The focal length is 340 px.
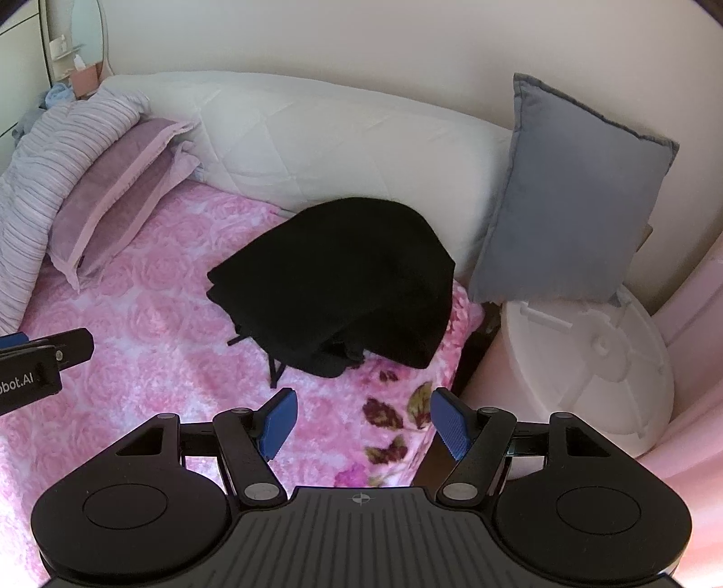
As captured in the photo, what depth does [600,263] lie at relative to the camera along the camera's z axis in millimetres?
528

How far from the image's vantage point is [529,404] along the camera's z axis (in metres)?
0.494

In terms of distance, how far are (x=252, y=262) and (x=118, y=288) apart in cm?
31.5

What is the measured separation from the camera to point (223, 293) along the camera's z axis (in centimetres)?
55.8

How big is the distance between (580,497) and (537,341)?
57.7cm

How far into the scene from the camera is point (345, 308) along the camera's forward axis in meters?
0.505

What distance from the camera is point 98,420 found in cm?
41.1

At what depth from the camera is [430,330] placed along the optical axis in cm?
53.2

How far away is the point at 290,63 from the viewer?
0.644 m

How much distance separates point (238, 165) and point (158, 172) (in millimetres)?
214

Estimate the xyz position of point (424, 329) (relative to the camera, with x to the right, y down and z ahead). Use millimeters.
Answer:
(100, 25, 527)

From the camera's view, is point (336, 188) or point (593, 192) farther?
point (336, 188)

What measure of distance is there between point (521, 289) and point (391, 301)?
0.266 m

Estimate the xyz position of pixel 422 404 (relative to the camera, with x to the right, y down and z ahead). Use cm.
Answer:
(9.3, 13.7, 49.4)

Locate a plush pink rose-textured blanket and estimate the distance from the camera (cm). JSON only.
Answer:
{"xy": [149, 326], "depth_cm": 52.9}

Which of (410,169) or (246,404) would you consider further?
(410,169)

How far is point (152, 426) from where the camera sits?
0.074 m

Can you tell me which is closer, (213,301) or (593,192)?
(593,192)
